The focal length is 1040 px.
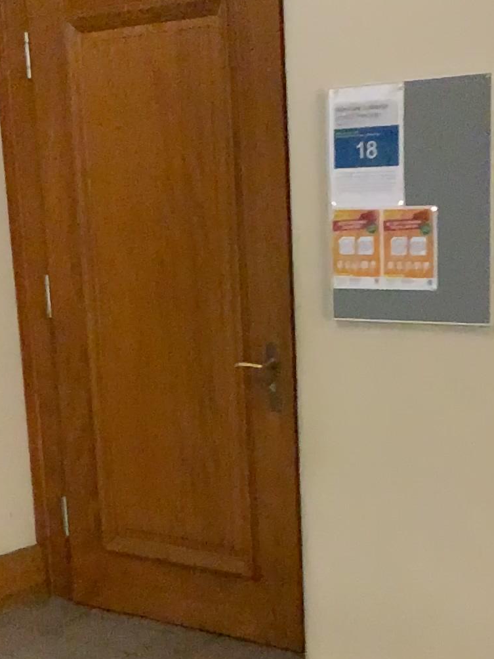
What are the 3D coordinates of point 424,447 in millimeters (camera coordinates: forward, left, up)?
(2670, -459, -305)

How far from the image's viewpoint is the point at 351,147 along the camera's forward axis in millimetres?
2647

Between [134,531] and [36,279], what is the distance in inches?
39.8

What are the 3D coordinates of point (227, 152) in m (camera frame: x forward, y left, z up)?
(3.44, 0.06, 0.58)

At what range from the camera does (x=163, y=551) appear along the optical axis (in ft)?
12.6

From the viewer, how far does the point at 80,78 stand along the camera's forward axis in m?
3.72

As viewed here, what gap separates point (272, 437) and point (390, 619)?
0.88 m

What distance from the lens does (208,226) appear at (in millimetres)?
3523

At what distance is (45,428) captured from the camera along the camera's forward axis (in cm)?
405

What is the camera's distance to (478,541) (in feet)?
8.61

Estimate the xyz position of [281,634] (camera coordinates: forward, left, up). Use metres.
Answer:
(3.58, -0.12, -1.06)

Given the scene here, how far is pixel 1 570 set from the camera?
13.3 ft

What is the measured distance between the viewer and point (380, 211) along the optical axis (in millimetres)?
2626

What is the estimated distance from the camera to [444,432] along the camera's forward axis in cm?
263
